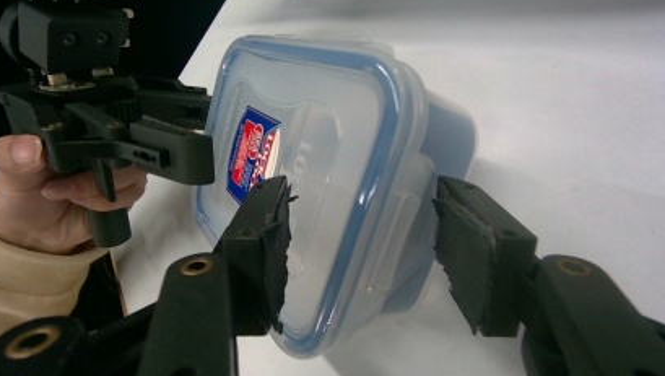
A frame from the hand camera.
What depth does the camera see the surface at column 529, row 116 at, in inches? Close to 5.3 inches.
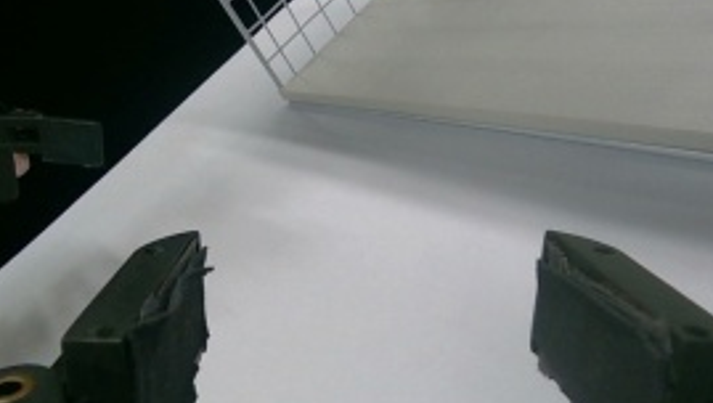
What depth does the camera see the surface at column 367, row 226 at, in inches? Close to 11.9 inches.
